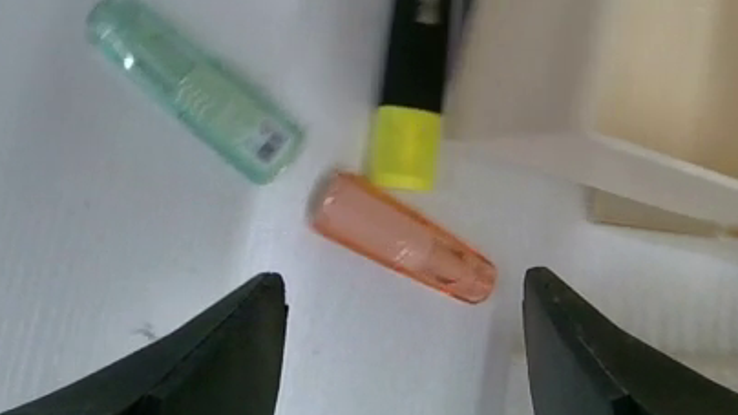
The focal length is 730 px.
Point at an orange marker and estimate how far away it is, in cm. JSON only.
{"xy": [400, 236], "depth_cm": 28.6}
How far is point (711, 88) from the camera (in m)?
0.26
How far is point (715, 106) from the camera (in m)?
0.26
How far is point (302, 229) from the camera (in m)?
0.28
